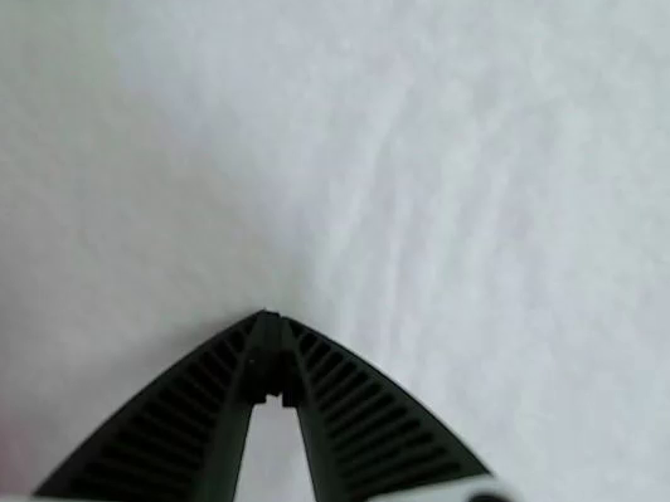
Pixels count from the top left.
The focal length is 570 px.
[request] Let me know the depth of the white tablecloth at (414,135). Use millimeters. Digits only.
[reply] 152
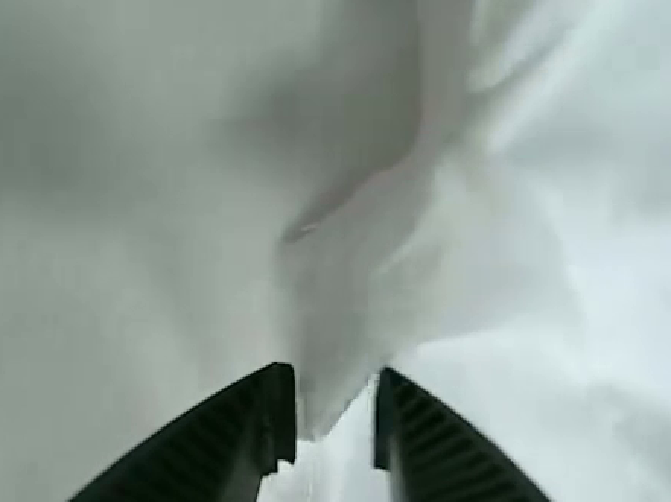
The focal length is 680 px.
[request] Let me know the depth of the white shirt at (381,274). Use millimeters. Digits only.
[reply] 162
